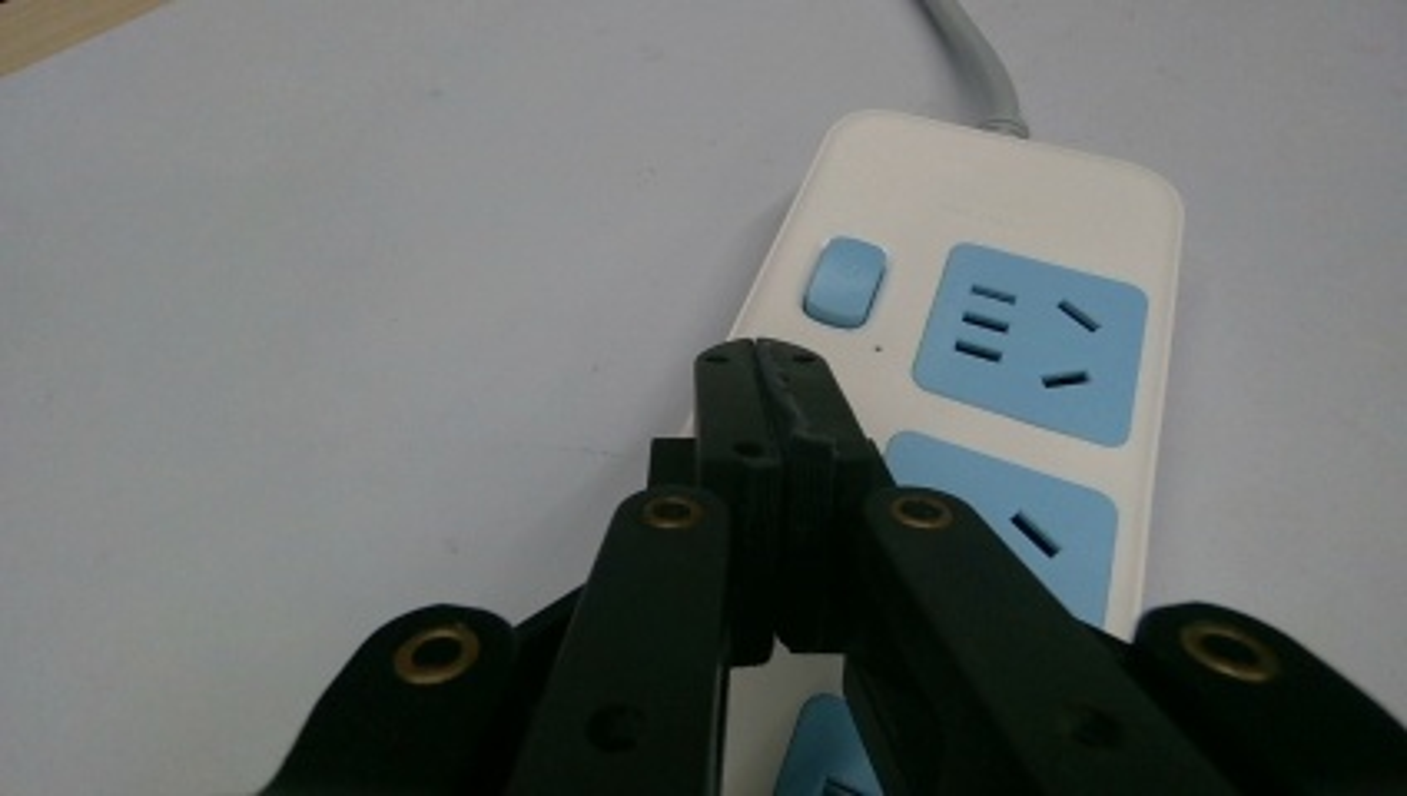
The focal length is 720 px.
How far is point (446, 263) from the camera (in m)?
0.177
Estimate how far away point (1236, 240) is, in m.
0.169
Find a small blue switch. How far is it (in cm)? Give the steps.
Position in the image: (844, 283)
Edges: (815, 272), (874, 294)
Size in the image = √((874 - 815)² + (294 - 272)²) = 63 px
Actual size ≈ 1.1 cm
Distance from the camera = focal length · actual size / size in the image = 720 · 1.1 / 63 = 12.6 cm
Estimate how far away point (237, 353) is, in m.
0.166
